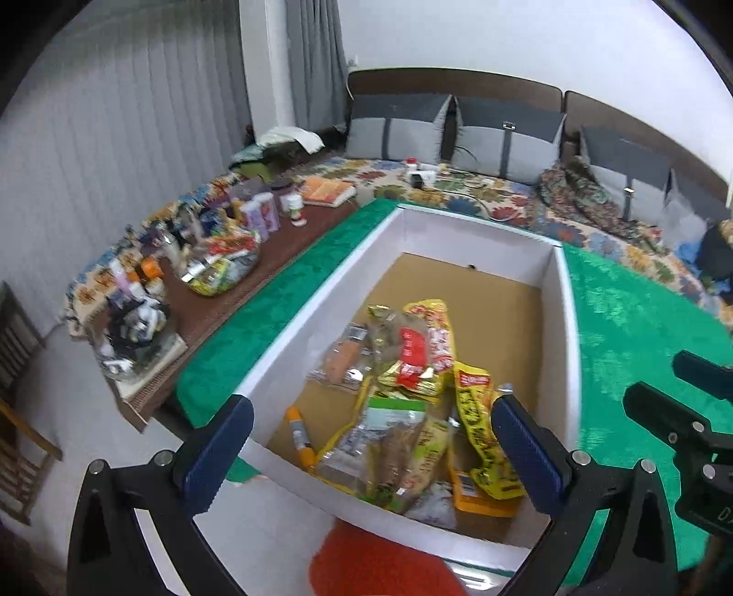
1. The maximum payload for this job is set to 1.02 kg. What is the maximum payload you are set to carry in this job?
1.02 kg
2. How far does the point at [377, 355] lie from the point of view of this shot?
0.341m
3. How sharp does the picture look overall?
Somewhat soft and slightly blurry
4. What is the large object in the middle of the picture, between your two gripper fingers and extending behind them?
An open white box
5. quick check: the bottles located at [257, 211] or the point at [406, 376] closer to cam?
the point at [406, 376]
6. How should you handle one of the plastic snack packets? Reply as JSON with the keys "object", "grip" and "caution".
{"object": "snack packet", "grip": "pinch gently by an edge or loose fold", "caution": "avoid squeezing hard, as the packet could burst or its contents be crushed"}
